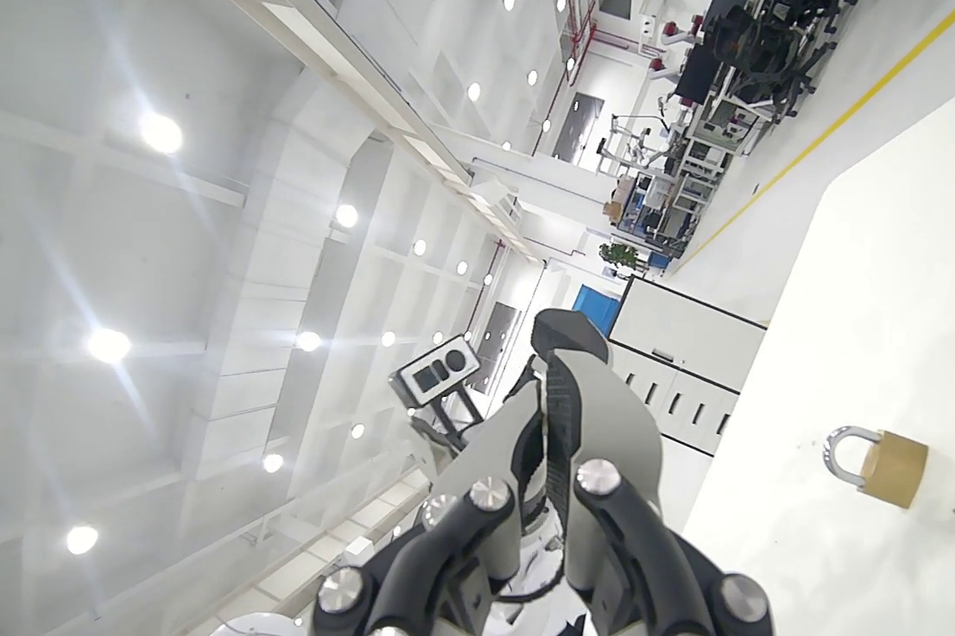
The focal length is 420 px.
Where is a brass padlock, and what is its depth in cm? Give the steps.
Pixel: (893, 469)
Edge pixels: (861, 491), (884, 431)
Span in pixels = sqrt((884 - 861)^2 + (491 - 431)^2) = 64 px
Physical span: about 4.2 cm
Distance from the camera = focal length * physical span / span in pixels = 420 * 4.2 / 64 = 27.6 cm
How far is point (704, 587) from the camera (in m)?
0.073
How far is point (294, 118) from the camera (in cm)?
290.9
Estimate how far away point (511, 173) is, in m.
5.056
